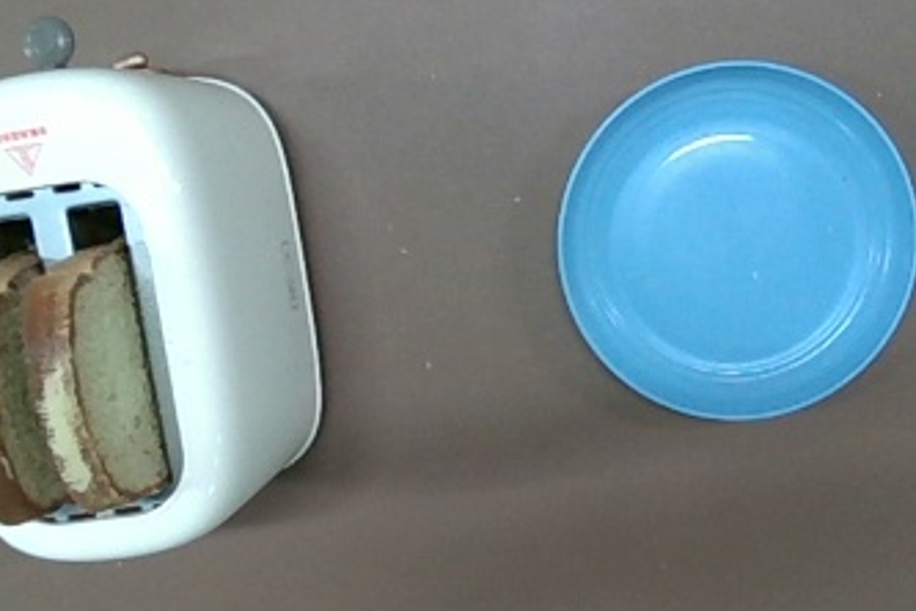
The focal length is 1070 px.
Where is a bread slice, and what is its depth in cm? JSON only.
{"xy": [94, 397], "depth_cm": 42.4}
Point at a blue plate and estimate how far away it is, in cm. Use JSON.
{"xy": [735, 235], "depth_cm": 60.6}
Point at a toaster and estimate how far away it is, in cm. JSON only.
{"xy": [50, 163], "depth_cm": 46.2}
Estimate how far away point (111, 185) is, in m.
0.462
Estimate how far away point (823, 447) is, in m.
0.622
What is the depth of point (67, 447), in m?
0.412
